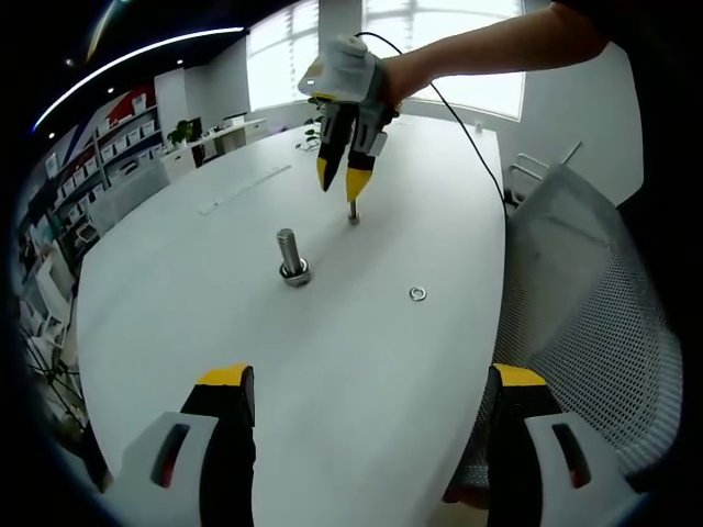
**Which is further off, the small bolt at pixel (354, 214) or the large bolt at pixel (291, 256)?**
the small bolt

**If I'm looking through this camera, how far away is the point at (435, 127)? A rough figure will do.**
1177mm

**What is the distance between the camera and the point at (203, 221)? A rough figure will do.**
405mm

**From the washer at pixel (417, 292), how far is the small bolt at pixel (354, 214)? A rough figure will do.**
164mm

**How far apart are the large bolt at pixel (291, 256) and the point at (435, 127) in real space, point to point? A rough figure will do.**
1358mm

